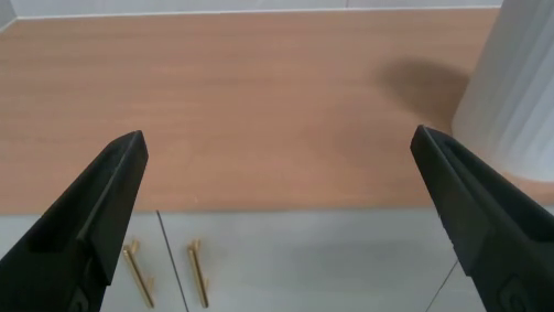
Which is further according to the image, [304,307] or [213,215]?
[304,307]

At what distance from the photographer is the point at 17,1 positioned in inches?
31.88

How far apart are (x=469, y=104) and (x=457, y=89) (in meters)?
0.14

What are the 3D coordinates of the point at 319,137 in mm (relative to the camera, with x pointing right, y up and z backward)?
(55, 25, -481)

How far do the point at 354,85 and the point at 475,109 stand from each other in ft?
0.64

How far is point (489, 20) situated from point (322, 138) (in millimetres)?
641

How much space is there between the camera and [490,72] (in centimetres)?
42.0

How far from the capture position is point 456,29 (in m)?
0.81

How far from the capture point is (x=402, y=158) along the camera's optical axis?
0.45 m

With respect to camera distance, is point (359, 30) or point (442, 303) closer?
point (442, 303)

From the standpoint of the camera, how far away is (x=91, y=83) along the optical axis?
0.59 meters

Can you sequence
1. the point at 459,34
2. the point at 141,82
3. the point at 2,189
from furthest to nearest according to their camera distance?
the point at 459,34 → the point at 141,82 → the point at 2,189

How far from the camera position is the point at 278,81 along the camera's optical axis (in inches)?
23.71

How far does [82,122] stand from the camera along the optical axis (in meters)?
0.49

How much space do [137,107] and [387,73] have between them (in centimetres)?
41.8

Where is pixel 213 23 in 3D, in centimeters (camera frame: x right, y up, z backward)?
(-14.8, 30.3, -81.6)

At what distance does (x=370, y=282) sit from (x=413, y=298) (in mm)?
104

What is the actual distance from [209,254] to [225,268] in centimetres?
4.2

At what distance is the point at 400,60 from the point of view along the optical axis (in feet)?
2.23

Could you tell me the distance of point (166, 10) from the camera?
85.8 cm

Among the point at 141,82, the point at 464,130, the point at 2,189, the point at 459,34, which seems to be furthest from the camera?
the point at 459,34

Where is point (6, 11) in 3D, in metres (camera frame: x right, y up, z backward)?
(-0.635, 0.339, -0.796)

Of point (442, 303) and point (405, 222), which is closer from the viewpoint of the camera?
point (405, 222)
